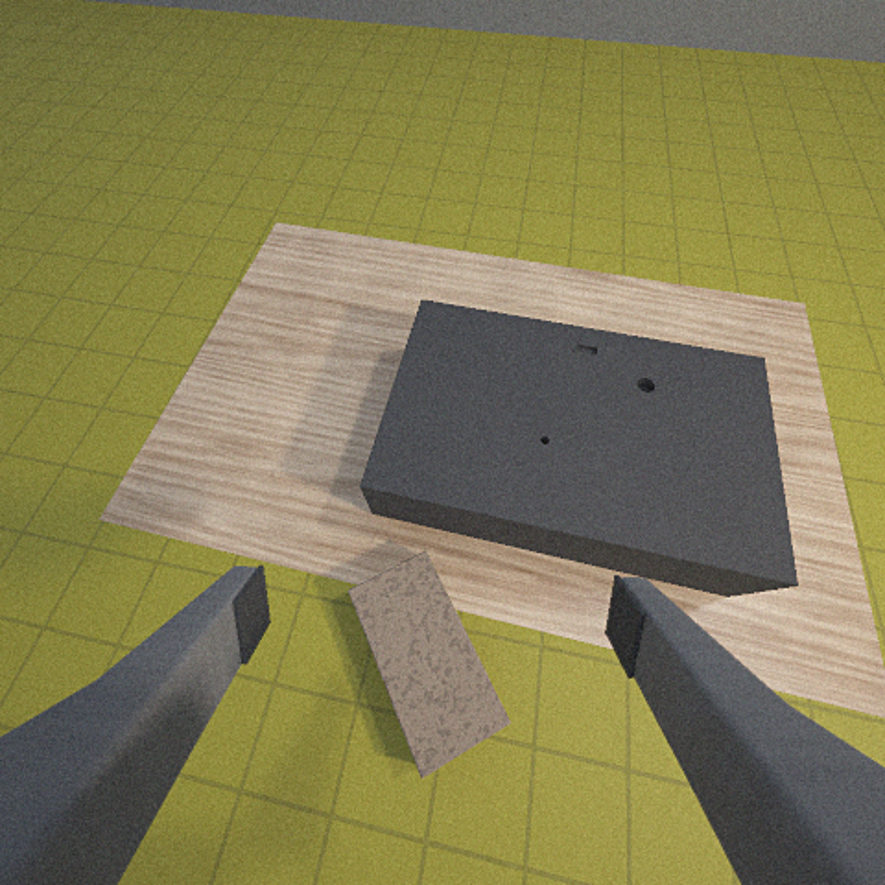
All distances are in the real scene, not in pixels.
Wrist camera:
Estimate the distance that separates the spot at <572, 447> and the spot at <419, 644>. 134 millimeters.
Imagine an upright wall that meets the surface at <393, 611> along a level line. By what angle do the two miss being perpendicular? 0°.
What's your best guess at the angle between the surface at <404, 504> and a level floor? 89°.
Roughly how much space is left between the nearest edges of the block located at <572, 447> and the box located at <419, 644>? 19 millimeters.
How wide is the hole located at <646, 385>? 10 millimeters.
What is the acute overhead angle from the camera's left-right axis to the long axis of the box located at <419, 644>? 63°.
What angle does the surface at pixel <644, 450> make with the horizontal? 0°.
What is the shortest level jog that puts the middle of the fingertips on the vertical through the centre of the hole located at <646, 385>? 181 millimeters.
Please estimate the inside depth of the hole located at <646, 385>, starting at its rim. 7 millimeters.
